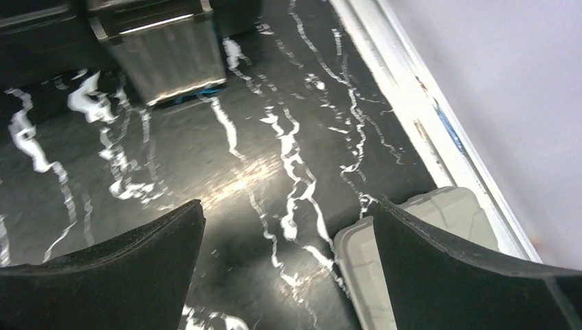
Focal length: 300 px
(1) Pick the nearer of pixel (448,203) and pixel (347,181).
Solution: Pixel (448,203)
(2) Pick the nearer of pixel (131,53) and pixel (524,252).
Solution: Pixel (131,53)
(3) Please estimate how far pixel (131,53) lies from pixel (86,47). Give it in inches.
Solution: About 1.7 in
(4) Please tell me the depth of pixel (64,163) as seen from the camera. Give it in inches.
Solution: About 9.2 in
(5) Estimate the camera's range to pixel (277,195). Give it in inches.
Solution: About 10.1 in
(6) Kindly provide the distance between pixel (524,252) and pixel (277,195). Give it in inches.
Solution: About 10.3 in
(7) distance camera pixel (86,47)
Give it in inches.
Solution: About 8.1 in
